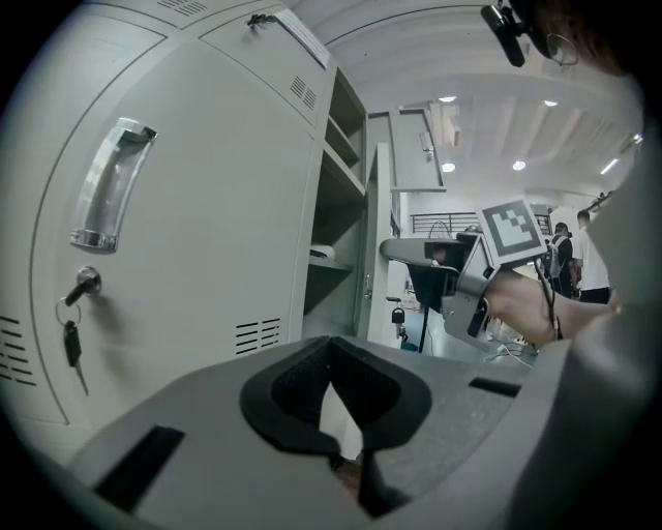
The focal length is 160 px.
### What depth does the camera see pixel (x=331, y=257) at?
about 545 mm

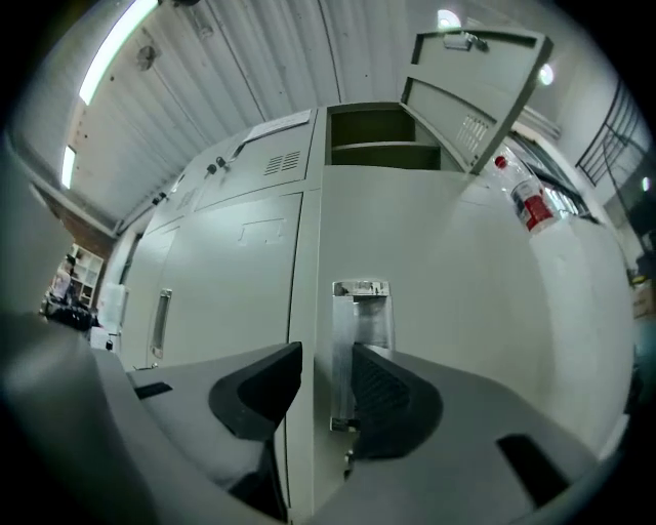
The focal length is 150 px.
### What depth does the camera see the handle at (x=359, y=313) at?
about 121 mm

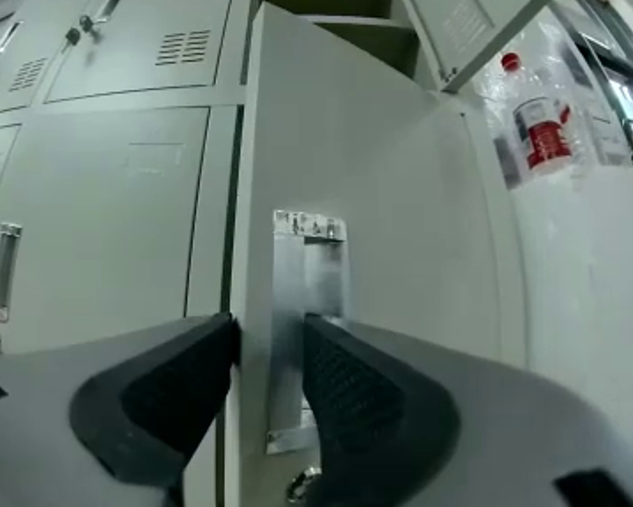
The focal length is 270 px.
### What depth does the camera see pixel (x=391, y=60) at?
about 428 mm

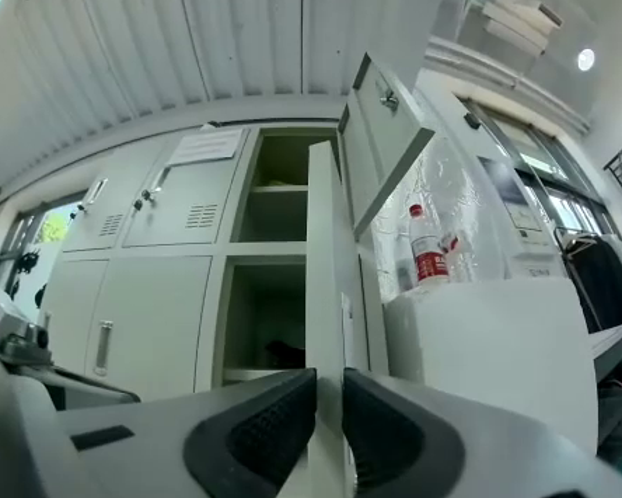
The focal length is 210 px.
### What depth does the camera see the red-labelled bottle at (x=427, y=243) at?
about 413 mm

